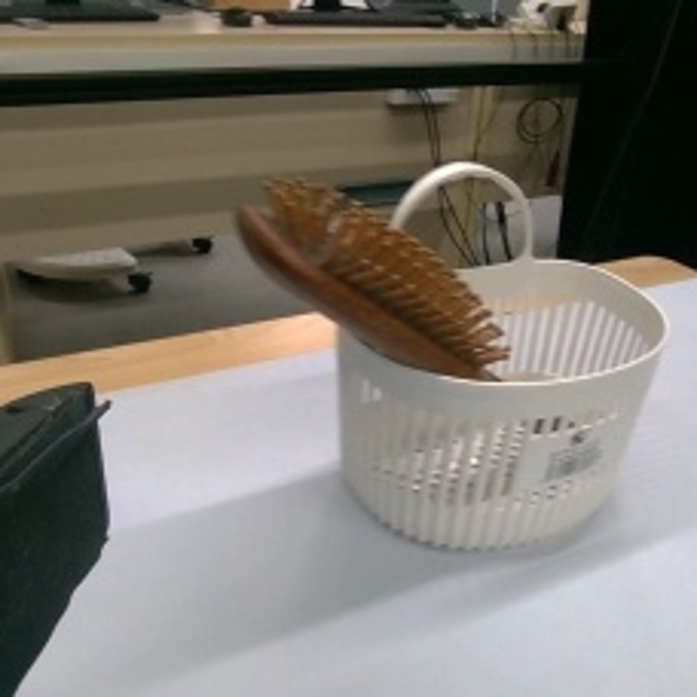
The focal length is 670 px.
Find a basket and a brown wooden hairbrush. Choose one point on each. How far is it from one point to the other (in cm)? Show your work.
Basket: at (478, 460), depth ≈ 28.1 cm
Brown wooden hairbrush: at (350, 264), depth ≈ 23.7 cm
Offset in the image plane ≈ 9.4 cm
Depth offset = 28.1 - 23.7 = 4.4 cm
Straight-line distance = √(offset in the image plane² + depth offset²) = √(9.4² + 4.4²) = 10.4 cm
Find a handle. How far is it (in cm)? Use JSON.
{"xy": [453, 172], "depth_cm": 32.4}
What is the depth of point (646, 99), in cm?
134.5
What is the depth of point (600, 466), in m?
0.305
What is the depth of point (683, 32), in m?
1.289
